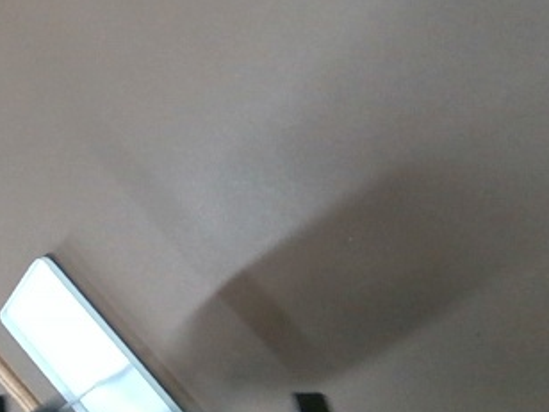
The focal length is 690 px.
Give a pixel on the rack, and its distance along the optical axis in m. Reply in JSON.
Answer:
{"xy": [91, 352], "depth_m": 0.628}

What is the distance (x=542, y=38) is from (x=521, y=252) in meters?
0.132

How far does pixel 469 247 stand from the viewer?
0.463 meters

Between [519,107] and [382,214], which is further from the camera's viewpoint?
[382,214]

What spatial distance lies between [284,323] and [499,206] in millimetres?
185

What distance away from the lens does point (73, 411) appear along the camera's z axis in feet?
2.169

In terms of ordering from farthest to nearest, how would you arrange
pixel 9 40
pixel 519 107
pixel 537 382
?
pixel 9 40 → pixel 537 382 → pixel 519 107

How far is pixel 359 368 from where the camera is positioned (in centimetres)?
52.4

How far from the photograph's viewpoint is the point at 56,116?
0.578 m

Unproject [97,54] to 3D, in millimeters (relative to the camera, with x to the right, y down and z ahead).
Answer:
(-144, -123, 542)

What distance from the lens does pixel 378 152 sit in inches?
18.52

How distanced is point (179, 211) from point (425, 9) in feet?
0.798

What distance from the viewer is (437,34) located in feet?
1.420

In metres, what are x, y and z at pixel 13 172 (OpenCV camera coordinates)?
(-0.243, -0.031, 0.618)

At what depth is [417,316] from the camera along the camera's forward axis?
19.39 inches

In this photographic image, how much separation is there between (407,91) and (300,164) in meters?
0.092

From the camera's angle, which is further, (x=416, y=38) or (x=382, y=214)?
(x=382, y=214)

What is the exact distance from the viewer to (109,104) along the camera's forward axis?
1.808ft
